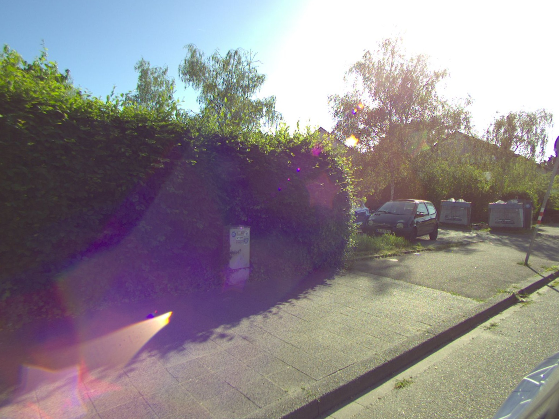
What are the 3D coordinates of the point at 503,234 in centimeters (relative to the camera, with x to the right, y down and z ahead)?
(999, 109, 1627)

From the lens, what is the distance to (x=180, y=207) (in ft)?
16.3

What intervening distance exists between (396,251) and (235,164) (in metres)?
5.69

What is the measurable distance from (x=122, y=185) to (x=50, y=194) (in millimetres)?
794

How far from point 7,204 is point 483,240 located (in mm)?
14427

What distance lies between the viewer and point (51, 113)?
3.88m

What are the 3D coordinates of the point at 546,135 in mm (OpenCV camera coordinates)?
(15809, -4246, 21673)

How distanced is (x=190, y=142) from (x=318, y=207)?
2874 millimetres

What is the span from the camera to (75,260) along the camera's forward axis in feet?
14.0

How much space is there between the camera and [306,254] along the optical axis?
21.9ft

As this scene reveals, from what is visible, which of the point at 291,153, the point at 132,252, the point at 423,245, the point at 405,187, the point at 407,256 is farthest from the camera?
the point at 405,187

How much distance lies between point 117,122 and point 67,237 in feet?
5.11

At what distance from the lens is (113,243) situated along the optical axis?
4554mm

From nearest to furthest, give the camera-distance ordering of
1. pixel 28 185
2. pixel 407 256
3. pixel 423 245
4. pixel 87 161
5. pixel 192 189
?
pixel 28 185, pixel 87 161, pixel 192 189, pixel 407 256, pixel 423 245

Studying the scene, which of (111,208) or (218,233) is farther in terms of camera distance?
(218,233)

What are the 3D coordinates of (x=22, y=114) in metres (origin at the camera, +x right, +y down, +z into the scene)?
(-2.85, -1.01, 3.65)

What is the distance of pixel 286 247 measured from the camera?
268 inches

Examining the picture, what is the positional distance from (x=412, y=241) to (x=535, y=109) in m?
17.2

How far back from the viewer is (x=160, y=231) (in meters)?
4.63

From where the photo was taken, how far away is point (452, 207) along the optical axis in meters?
20.6

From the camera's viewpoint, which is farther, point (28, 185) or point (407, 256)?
point (407, 256)

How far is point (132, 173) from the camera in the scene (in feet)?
15.7

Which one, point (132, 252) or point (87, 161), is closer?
point (87, 161)
